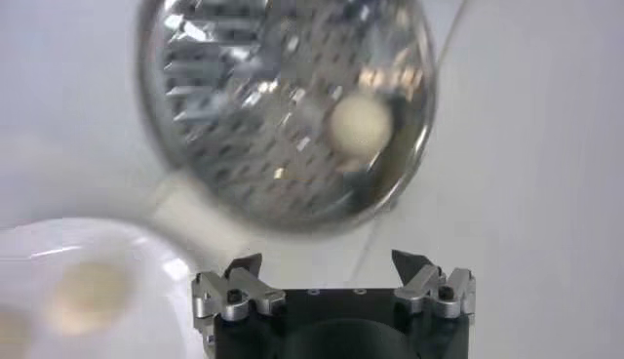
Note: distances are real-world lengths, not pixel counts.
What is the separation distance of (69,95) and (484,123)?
719mm

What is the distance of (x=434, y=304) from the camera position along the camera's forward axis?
147mm

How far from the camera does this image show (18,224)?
362 mm

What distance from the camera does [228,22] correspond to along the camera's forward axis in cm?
31.8

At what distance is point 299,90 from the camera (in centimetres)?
36.0

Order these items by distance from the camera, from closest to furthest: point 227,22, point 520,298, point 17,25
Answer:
point 227,22 → point 17,25 → point 520,298

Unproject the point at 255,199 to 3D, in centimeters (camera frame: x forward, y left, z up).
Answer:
(34.2, 6.2, -1.5)

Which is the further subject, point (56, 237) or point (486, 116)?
point (486, 116)

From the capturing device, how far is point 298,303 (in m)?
0.152

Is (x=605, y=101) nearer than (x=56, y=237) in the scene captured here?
No

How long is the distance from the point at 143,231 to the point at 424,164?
49.5 centimetres

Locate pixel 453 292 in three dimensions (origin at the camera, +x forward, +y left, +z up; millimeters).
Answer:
(153, -67, -51)

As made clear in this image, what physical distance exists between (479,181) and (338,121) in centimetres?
46.0

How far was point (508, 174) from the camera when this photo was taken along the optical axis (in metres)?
0.718

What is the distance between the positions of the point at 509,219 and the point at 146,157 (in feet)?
2.422

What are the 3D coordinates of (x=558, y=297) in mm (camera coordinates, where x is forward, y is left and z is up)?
(801, -615, -281)

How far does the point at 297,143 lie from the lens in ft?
1.189

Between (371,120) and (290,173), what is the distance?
11.0cm

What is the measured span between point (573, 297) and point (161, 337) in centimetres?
95.5

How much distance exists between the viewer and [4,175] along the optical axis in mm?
355

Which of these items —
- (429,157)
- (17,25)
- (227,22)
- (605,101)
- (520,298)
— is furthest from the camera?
(605,101)

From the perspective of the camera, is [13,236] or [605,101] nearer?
[13,236]

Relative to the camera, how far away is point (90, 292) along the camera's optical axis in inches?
15.42
